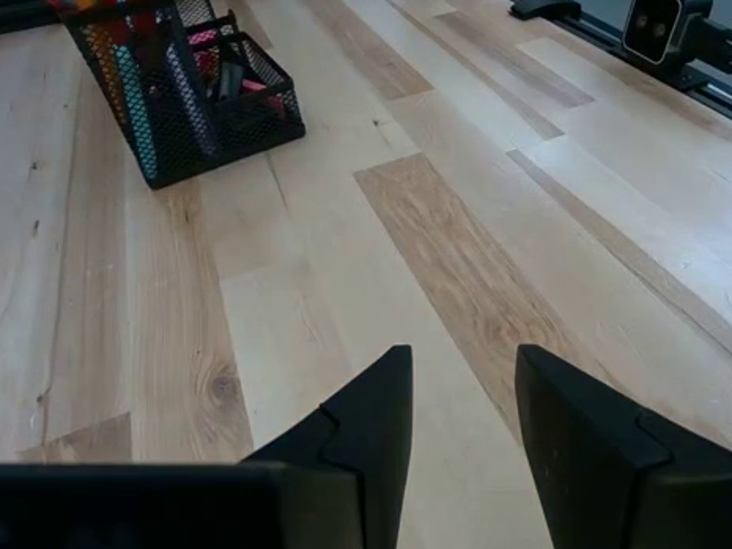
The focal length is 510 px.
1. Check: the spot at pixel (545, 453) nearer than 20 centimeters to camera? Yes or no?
Yes.
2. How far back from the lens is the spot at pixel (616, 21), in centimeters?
41.8
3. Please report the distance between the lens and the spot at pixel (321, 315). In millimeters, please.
235
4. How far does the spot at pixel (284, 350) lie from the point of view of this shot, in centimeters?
22.4
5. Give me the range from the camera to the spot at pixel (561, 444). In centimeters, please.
7.7
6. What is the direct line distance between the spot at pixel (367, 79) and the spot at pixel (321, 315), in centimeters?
24.1
